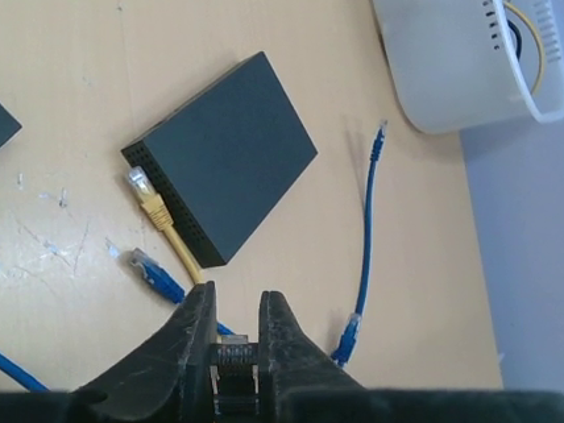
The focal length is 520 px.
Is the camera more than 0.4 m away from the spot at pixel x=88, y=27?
No

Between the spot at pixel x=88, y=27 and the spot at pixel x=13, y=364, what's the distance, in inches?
Approx. 8.4 in

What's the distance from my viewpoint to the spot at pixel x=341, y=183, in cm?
Approx. 52.1 cm

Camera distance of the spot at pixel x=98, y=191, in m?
Approx. 0.311 m

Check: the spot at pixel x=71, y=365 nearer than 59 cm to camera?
Yes

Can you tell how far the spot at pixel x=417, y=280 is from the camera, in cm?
Approx. 60.8 cm

